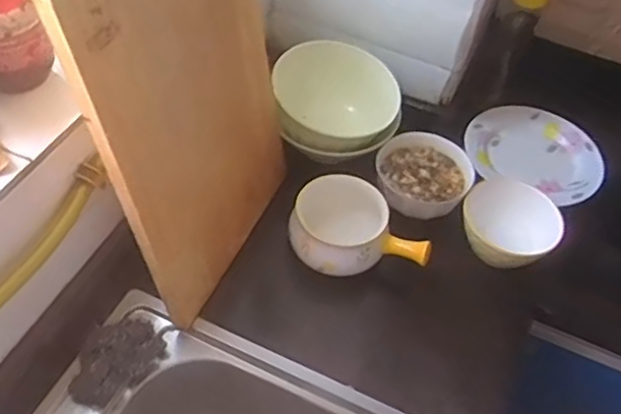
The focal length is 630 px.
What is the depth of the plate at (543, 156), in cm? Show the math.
Opposite edges: (468, 125), (604, 178)
Real size ≈ 24.3 cm
Size in pixels = √((604 - 468)² + (178 - 125)²) = 146 px
Distance from the camera = focal length · real size / size in pixels = 630 · 24.3 / 146 = 104.9 cm
